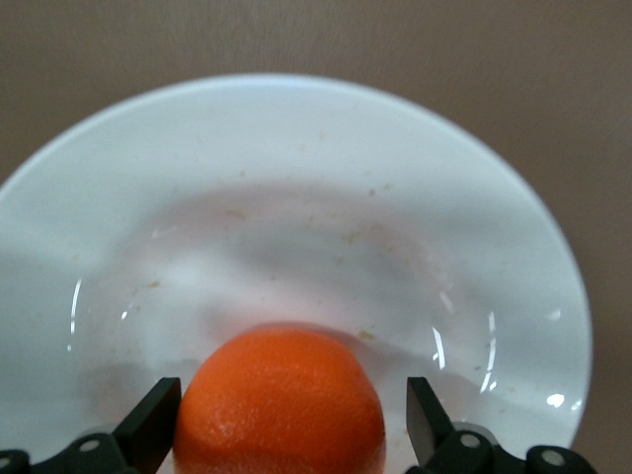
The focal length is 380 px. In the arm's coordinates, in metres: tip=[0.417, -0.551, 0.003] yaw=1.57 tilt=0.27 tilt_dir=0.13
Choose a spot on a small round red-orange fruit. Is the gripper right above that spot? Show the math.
Small round red-orange fruit: at (279, 399)
Where the gripper would land: (295, 382)
Gap right in the image ≈ -0.003 m
Gap up in the image ≈ 0.028 m (measured in the arm's xy plane; from this camera angle, the point appears below the landing spot)
Image right, in the arm's axes = (cos(yaw), sin(yaw)) = (cos(1.57), sin(1.57)) = (0.001, 1.000)
Image up, in the arm's axes = (-sin(yaw), cos(yaw)) = (-1.000, 0.001)
Move = gap right × image right + gap up × image up = -0.003 × (0.001, 1.000) + 0.028 × (-1.000, 0.001) = (-0.028, -0.003) m
Goal = tip + move = (0.417, -0.551) + (-0.028, -0.003) = (0.389, -0.554) m
Length of the move = √((-0.028)² + (-0.003)²) = 0.028 m
Lined up (within 0.02 m)? 0.028 ≥ 0.02, so no
